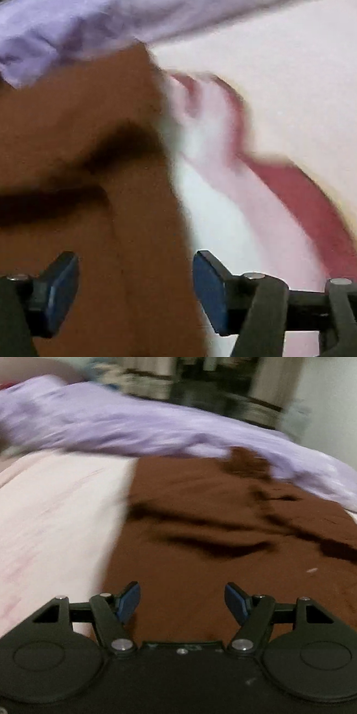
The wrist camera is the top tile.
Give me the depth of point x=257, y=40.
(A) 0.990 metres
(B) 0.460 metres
B
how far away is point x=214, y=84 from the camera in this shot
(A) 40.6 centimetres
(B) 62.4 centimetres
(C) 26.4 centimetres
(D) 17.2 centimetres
A
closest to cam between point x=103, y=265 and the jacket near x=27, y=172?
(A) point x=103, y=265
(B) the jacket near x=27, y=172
A
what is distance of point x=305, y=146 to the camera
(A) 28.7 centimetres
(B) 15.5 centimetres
A
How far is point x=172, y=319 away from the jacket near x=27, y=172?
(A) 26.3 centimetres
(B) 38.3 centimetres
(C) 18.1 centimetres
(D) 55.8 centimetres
C
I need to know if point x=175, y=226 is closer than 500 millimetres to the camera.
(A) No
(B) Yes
B
